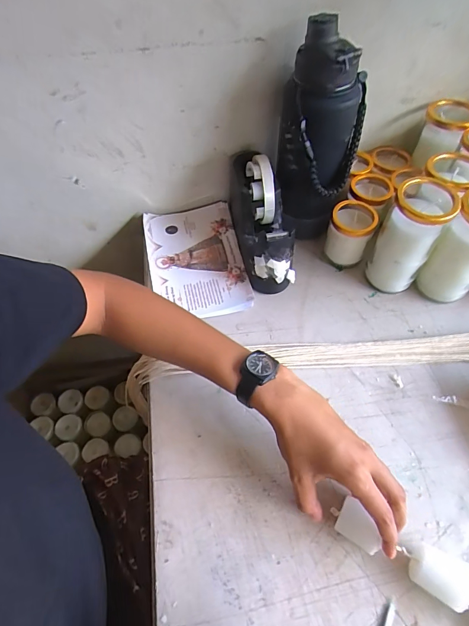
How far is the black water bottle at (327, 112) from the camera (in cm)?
46.3
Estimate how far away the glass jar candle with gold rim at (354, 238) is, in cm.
51.6
